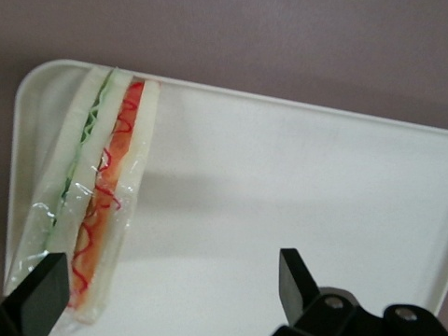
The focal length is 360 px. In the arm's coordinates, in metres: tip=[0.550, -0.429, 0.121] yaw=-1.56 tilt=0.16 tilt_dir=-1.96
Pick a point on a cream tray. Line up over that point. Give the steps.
Cream tray: at (315, 185)
Going straight down, the gripper lands at: (185, 166)
Offset right in the image ≈ 0.109 m
Offset up in the image ≈ -0.023 m
Image right, in the arm's axes = (cos(yaw), sin(yaw)) = (cos(-1.56), sin(-1.56)) = (0.011, -1.000)
Image up, in the arm's axes = (-sin(yaw), cos(yaw)) = (1.000, 0.011)
Move = offset right · image right + offset up · image up = 0.109 · (0.011, -1.000) + (-0.023) · (1.000, 0.011) = (-0.022, -0.109) m
New position = tip + move = (0.550, -0.429) + (-0.022, -0.109) = (0.528, -0.538) m
Length of the move = √((-0.022)² + (-0.109)²) = 0.111 m
Lined up before moving (within 0.02 m)? 0.111 ≥ 0.02, so no
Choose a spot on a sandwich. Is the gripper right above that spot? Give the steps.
Sandwich: at (102, 185)
Going straight down, the gripper lands at: (185, 166)
Offset right in the image ≈ -0.048 m
Offset up in the image ≈ 0.017 m (measured parallel to the ground, though from here the point appears below the landing spot)
Image right, in the arm's axes = (cos(yaw), sin(yaw)) = (cos(-1.56), sin(-1.56)) = (0.011, -1.000)
Image up, in the arm's axes = (-sin(yaw), cos(yaw)) = (1.000, 0.011)
Move = offset right · image right + offset up · image up = -0.048 · (0.011, -1.000) + 0.017 · (1.000, 0.011) = (0.016, 0.048) m
New position = tip + move = (0.550, -0.429) + (0.016, 0.048) = (0.566, -0.381) m
Length of the move = √(0.016² + 0.048²) = 0.051 m
Lined up (within 0.02 m)? 0.051 ≥ 0.02, so no
